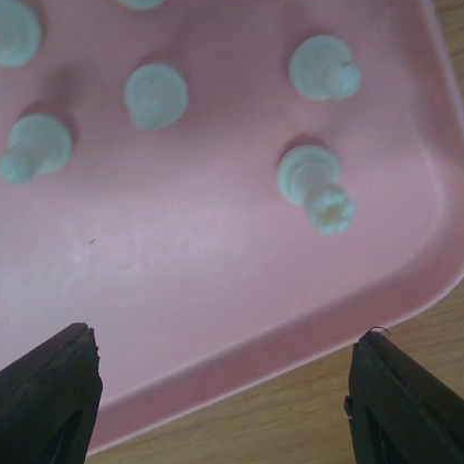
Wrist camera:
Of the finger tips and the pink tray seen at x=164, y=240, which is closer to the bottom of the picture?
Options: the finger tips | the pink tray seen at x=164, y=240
the finger tips
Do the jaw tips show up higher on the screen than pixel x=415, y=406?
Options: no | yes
yes
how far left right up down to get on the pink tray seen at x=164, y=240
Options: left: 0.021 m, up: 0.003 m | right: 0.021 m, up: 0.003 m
left: 0.021 m, up: 0.003 m
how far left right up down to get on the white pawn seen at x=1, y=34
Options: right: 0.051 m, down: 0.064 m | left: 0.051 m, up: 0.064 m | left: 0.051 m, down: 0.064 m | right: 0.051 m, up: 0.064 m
left: 0.051 m, up: 0.064 m
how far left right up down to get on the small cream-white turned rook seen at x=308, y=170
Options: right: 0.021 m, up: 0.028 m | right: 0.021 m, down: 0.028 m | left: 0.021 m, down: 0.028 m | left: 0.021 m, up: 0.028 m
right: 0.021 m, up: 0.028 m
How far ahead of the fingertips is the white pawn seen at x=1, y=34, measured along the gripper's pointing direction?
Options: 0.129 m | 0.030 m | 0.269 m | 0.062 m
0.030 m
